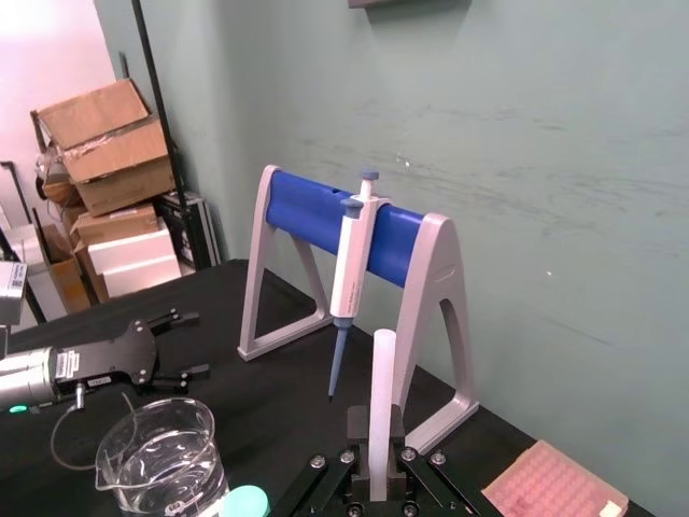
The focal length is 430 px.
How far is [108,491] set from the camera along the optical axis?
1.448ft

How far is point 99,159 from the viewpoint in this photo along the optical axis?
1.578 m

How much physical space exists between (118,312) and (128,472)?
0.462 meters

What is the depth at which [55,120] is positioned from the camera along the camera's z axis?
5.052 feet

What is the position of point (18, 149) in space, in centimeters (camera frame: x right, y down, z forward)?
(-165.8, -58.4, 211.1)

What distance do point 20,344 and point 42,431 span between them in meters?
0.246

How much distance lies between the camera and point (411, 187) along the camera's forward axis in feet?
2.827

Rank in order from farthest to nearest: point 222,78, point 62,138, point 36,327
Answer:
point 62,138
point 222,78
point 36,327

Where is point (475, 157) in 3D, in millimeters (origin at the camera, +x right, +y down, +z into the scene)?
(217, -185, 727)

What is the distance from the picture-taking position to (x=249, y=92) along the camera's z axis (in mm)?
1223

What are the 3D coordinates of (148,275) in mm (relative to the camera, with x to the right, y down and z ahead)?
(-818, 40, 1721)

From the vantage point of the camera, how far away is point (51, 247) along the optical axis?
2186 millimetres

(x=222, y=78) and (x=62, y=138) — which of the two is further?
(x=62, y=138)

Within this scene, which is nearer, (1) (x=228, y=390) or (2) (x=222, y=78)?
(1) (x=228, y=390)

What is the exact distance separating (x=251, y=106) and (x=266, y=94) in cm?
9.9

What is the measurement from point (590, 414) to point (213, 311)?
673 mm

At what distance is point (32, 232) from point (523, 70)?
148.0 cm

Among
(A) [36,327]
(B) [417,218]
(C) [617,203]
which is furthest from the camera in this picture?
(A) [36,327]

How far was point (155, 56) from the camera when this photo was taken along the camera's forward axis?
1.678m

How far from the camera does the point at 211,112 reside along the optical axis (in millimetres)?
1452

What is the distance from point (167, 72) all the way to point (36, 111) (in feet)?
1.583

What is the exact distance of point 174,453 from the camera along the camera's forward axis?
0.381 m

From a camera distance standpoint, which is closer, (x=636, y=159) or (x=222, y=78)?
(x=636, y=159)
